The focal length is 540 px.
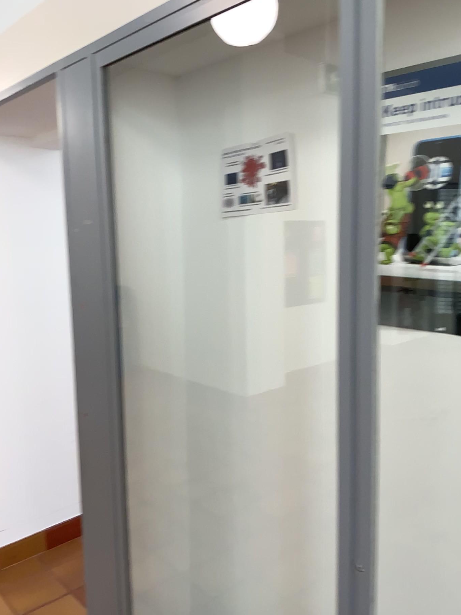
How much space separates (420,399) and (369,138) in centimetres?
68

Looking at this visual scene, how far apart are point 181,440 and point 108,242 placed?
77cm

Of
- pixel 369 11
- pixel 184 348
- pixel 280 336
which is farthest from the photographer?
pixel 184 348

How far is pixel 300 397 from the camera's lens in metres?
1.58

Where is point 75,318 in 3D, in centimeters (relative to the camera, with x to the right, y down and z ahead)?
(-48, 3, 167)

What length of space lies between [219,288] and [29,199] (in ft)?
4.60

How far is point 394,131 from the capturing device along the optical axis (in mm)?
1247

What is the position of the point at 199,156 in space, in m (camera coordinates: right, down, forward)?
(-0.10, -0.50, 1.79)

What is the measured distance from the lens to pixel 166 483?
1.91 meters

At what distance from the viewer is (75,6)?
155 cm

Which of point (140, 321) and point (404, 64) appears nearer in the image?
point (404, 64)

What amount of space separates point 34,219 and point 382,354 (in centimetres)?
202

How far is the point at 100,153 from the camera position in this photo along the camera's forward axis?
60.6 inches

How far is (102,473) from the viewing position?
1.72 meters

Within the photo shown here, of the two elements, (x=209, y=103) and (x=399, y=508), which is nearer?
(x=399, y=508)

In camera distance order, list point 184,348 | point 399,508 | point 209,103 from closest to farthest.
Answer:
1. point 399,508
2. point 209,103
3. point 184,348

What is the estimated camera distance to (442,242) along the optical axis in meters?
1.21

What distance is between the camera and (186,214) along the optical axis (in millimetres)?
1849

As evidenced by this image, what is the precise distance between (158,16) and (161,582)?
1788mm

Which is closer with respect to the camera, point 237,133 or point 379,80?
point 379,80

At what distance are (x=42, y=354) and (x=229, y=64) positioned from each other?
1833mm

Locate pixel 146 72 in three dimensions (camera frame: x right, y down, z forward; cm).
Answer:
(-27, -74, 168)

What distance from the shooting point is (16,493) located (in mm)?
2796
